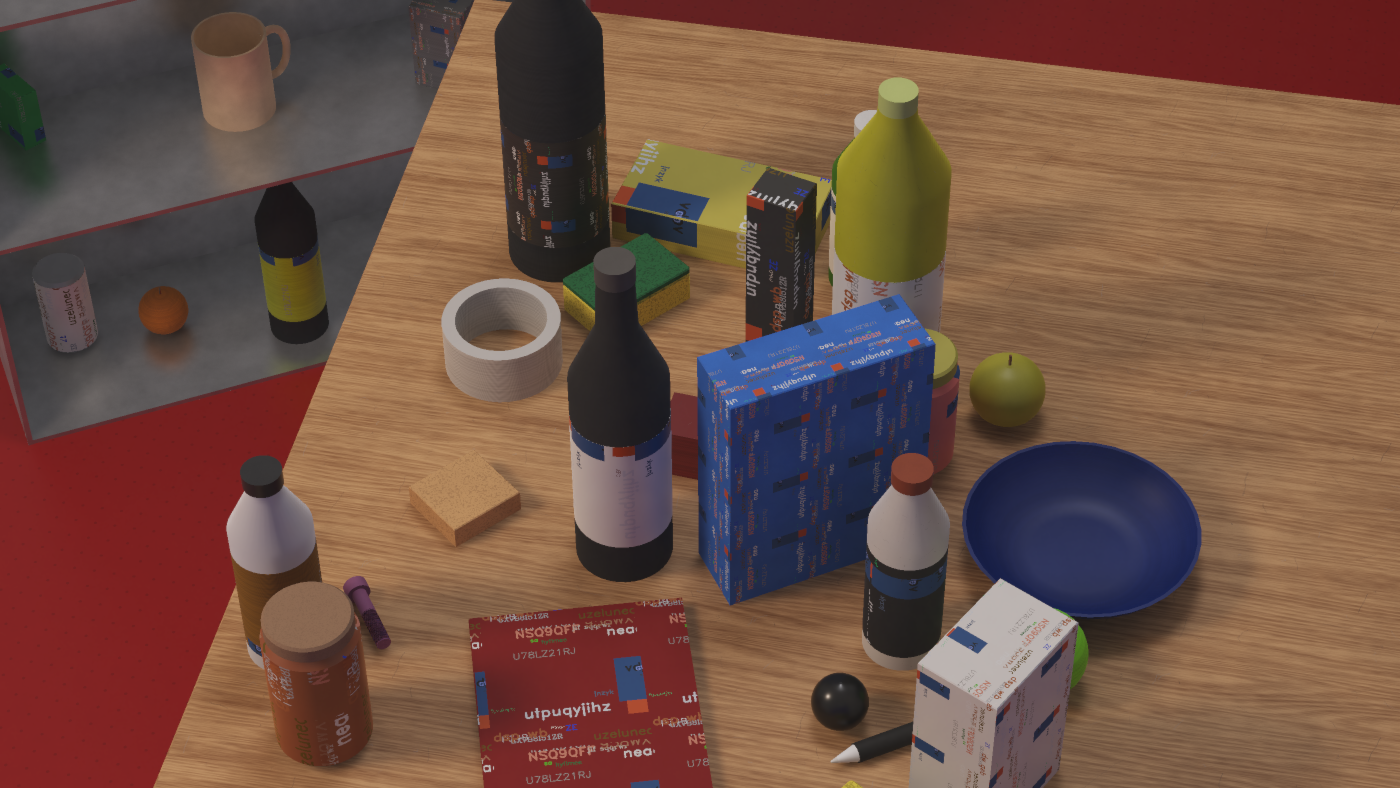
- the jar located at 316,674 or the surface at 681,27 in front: the jar located at 316,674
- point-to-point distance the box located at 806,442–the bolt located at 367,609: 0.36 m
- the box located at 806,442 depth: 2.14 m
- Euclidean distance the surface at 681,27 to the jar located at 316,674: 0.92 m
